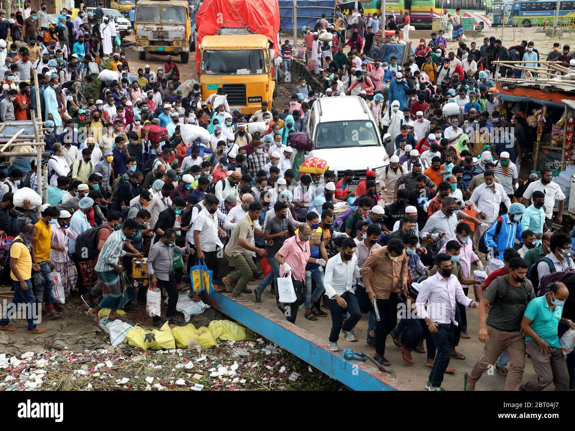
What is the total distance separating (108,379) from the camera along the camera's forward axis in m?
8.42

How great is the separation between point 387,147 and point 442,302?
341 inches

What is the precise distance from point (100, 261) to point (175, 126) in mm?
5770

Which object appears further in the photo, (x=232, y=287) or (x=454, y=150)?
(x=454, y=150)

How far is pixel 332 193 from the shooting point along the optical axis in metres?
10.4

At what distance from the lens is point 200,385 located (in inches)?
331

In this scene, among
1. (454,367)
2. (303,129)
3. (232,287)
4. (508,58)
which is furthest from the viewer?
(508,58)

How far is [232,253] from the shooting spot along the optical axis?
31.5ft

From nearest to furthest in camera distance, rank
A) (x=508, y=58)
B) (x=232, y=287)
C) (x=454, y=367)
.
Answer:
(x=454, y=367), (x=232, y=287), (x=508, y=58)

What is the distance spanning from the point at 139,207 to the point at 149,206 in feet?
0.89

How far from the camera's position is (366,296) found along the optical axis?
28.0ft

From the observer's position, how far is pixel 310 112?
52.2 feet

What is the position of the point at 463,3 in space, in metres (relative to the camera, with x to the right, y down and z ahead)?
(9.73, -11.70, 39.90)

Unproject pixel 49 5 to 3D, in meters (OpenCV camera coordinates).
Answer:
(-10.77, -9.51, 32.79)

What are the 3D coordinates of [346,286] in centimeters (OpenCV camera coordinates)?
(66, 79, 813)

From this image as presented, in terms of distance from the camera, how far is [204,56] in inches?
799

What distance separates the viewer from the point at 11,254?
874 cm

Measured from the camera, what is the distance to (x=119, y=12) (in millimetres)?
35727

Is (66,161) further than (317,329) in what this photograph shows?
Yes

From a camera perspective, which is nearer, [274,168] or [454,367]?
[454,367]

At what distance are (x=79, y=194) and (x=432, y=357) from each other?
5467mm

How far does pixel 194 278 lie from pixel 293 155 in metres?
4.32

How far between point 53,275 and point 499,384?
19.0 feet
